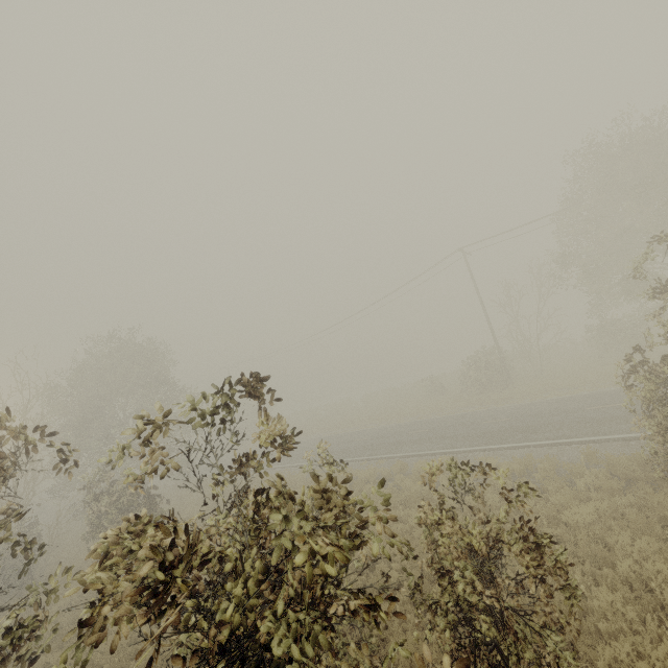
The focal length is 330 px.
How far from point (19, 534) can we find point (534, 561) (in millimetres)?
6796

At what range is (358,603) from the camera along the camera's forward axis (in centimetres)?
244

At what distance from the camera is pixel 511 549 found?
3.72 metres

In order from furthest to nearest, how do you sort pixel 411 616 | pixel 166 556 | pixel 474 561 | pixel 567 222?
pixel 567 222
pixel 411 616
pixel 474 561
pixel 166 556

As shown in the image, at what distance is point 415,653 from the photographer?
2.12m

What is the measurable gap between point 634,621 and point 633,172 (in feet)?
74.4

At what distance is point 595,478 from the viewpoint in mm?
10242

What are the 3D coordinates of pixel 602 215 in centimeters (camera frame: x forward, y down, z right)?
(1995, -708, 1606)

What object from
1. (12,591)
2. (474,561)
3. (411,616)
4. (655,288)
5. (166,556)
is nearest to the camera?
(166,556)

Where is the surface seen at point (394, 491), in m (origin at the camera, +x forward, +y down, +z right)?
(14.41, 6.78, 2.59)

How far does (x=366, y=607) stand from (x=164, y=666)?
9.27 metres

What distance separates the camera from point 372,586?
3.32 metres

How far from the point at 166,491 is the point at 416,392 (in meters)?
28.1

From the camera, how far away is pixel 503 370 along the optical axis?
26.7m

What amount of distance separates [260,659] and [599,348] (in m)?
31.6

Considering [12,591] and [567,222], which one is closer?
[12,591]

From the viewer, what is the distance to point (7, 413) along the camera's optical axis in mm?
4910

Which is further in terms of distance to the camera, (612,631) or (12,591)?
(12,591)

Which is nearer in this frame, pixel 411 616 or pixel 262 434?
pixel 262 434

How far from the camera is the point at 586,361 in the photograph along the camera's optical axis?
26.2 meters

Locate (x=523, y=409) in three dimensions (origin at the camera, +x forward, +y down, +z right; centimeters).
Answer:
(1906, 432, 1081)

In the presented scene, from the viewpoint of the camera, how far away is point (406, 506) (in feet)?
41.8
